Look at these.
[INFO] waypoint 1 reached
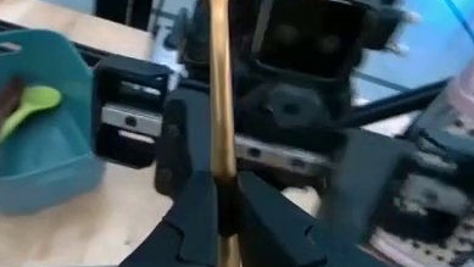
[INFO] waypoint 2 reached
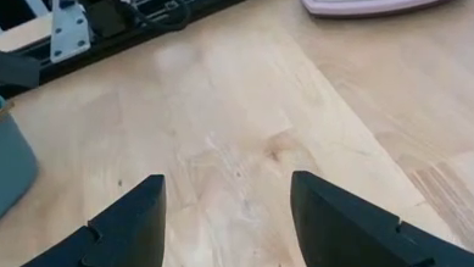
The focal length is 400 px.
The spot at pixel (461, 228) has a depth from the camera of 0.257 meters.
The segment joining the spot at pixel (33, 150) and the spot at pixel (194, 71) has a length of 0.184 meters.
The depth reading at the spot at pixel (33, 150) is 0.381 meters.
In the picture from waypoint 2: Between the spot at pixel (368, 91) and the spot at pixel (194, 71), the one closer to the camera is the spot at pixel (368, 91).
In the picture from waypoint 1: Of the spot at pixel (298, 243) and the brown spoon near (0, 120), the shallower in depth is the spot at pixel (298, 243).
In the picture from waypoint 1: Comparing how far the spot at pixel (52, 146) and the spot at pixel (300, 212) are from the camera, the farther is the spot at pixel (52, 146).
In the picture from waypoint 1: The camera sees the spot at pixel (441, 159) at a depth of 0.187 meters.
